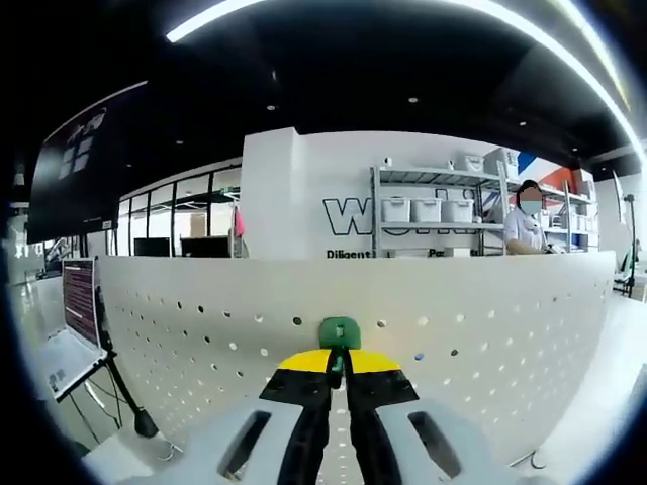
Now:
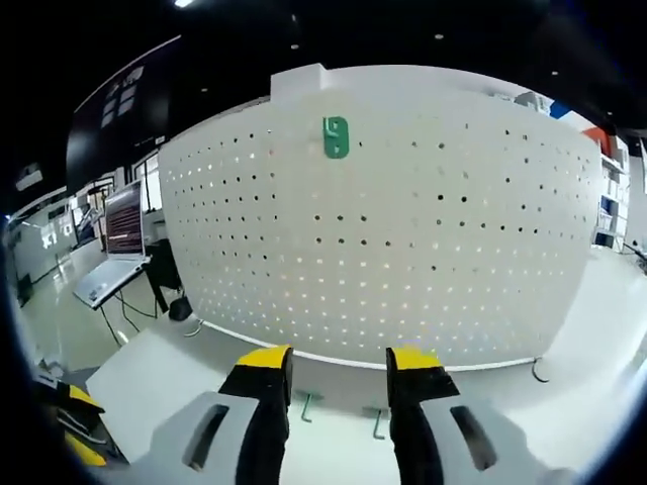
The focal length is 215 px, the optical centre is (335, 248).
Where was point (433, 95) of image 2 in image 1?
[498, 277]
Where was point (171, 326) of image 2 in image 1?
[140, 442]
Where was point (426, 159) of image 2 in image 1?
[466, 371]
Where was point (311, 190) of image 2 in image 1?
hidden
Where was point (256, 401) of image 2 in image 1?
on the gripper
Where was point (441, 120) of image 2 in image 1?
[498, 316]
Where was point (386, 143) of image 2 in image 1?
[420, 363]
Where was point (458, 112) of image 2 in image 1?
[519, 297]
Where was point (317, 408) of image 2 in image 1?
out of view
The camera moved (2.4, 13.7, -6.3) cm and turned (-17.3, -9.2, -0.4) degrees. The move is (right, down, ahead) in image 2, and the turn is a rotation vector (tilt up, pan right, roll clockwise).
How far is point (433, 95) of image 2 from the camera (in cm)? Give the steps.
In image 1: (498, 277)
Lens distortion: too large to triangulate
Depth by eye: about 15.2 cm
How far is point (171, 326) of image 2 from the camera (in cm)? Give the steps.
In image 1: (140, 442)
Lens distortion: too large to triangulate
Depth by eye: about 36.3 cm
